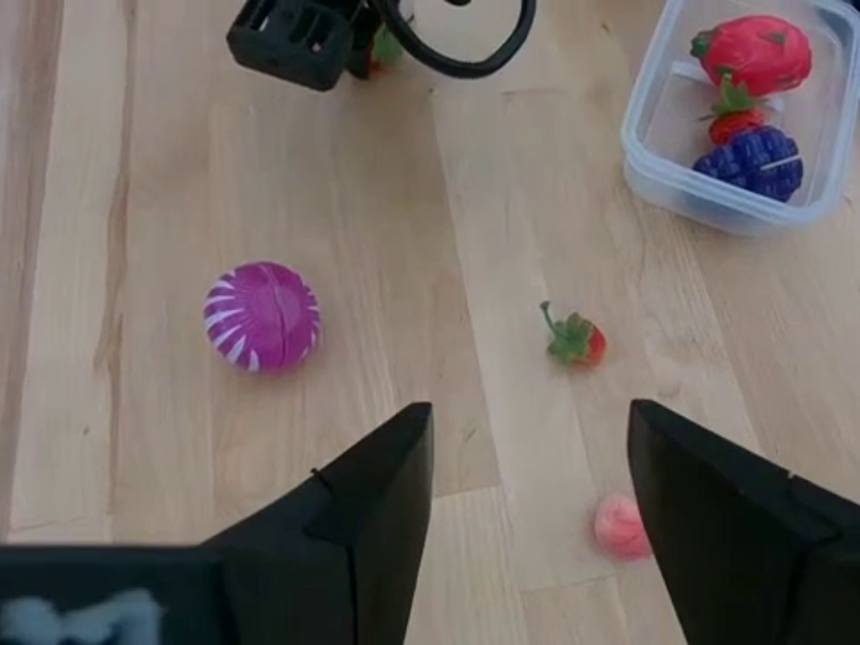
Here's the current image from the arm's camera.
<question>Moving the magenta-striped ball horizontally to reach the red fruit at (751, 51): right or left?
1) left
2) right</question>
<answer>2)</answer>
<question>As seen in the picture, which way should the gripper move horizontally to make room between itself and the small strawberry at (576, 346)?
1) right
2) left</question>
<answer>2)</answer>
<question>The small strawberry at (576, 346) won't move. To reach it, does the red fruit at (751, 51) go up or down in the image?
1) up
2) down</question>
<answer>2)</answer>
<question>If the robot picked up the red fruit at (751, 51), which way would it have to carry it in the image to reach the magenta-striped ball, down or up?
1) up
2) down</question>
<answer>2)</answer>
